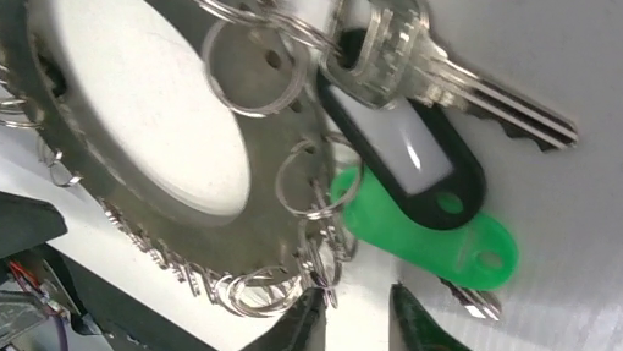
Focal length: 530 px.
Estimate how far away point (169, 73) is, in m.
0.149
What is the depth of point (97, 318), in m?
0.393
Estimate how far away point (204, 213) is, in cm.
18.9
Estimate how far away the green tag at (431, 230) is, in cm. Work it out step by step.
True size ≈ 4.1 cm
Edges: (357, 196), (514, 269)
Size in pixels = √((514 − 357)² + (269 − 196)²) = 173 px
Distance = focal length × true size / size in pixels = 530 × 4.1 / 173 = 12.6 cm
